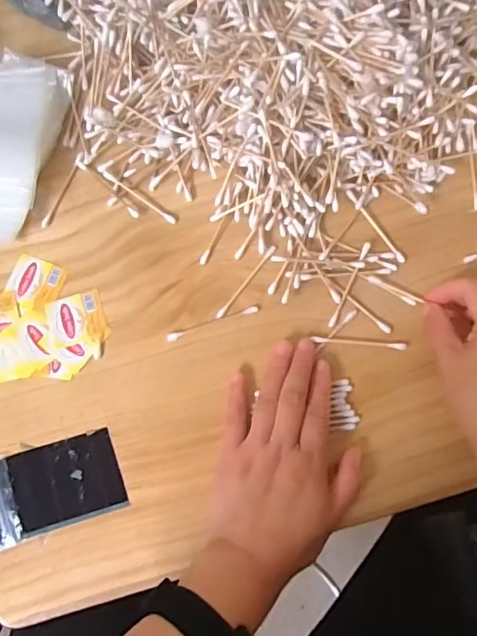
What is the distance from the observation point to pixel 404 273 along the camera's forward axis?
395mm

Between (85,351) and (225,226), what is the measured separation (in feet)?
0.482

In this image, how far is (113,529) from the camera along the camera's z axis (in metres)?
0.364

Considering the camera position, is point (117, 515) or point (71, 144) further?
point (71, 144)

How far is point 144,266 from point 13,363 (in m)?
0.126

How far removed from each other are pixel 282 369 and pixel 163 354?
0.303 feet

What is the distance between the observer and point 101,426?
1.233 ft

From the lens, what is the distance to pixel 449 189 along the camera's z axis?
411 millimetres

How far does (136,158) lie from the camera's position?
414mm

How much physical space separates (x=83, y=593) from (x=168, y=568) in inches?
2.47

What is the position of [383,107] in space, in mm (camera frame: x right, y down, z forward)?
(105, -153, 370)

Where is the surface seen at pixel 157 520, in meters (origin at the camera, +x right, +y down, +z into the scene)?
(-0.060, 0.150, 0.367)

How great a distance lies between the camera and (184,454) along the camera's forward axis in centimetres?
37.8

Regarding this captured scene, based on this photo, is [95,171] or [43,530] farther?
[95,171]

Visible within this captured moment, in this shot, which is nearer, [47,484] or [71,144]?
[47,484]

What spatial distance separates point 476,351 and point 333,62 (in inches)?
8.78

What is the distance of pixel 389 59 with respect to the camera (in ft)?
1.160

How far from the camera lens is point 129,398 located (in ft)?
1.246

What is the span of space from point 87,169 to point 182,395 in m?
0.203

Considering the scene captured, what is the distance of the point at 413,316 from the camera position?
386 millimetres

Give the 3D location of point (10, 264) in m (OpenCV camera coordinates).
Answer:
(-0.185, -0.043, 0.402)
